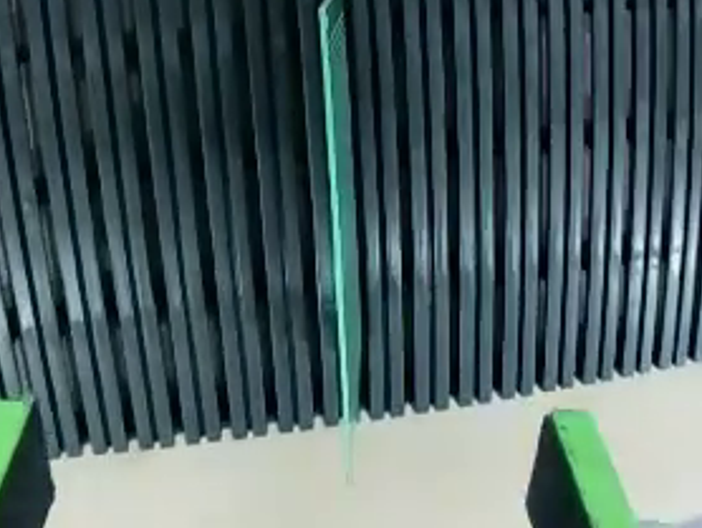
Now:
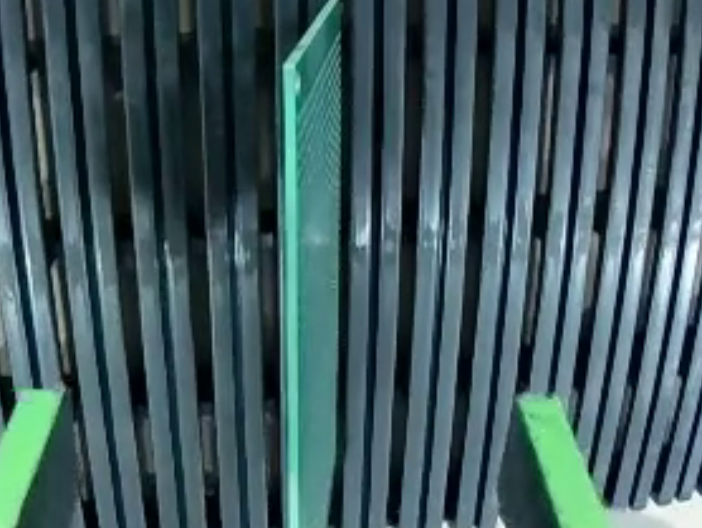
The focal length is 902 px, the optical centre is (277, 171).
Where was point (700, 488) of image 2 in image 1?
[656, 363]
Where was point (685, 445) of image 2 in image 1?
[637, 327]
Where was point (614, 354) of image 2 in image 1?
[568, 251]
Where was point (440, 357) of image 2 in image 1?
[434, 257]
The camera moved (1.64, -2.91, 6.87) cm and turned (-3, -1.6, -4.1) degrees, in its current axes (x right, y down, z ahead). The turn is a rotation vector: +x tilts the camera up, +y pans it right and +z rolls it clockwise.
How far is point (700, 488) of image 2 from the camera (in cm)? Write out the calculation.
Match in image 1: (656, 363)
Lens distortion: too large to triangulate
Depth by eye ~ 24.3 cm
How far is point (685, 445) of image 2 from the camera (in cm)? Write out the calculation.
Match in image 1: (637, 327)
Lens distortion: too large to triangulate
Depth by eye ~ 23.0 cm
